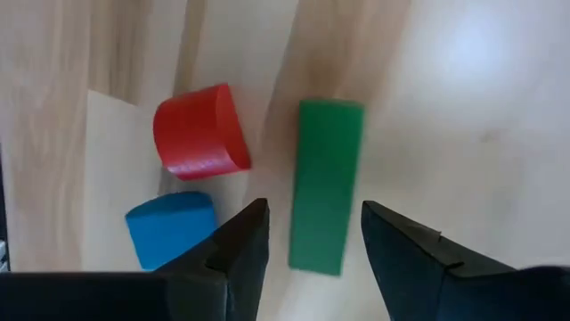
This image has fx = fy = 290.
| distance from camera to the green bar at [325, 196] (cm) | 11.9 |
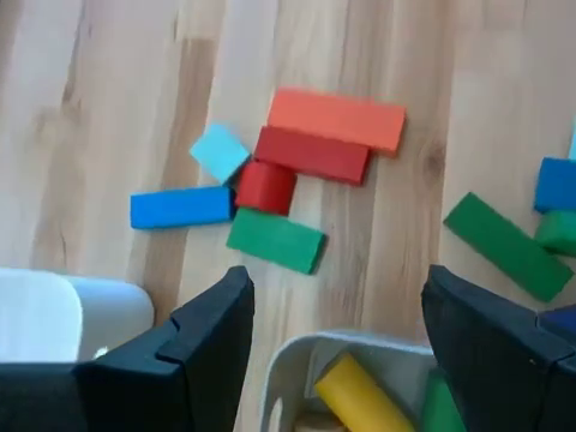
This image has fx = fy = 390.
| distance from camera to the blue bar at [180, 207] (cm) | 27.4 |
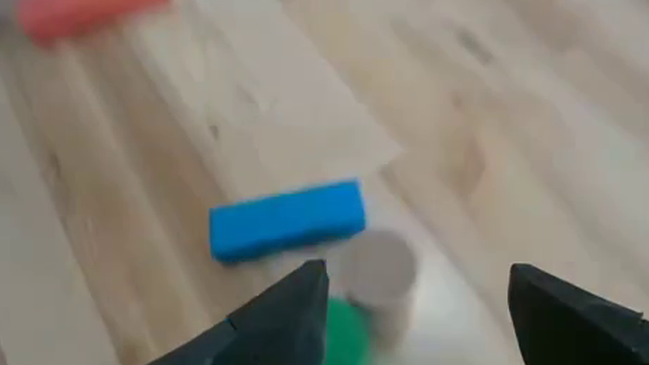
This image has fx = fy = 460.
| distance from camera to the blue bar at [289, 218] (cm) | 23.0 |
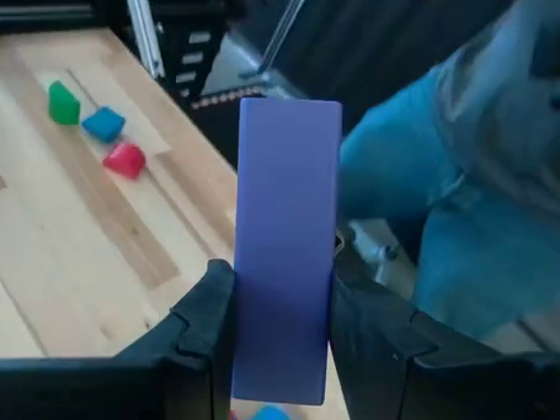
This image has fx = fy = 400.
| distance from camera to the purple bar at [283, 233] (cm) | 10.0 |
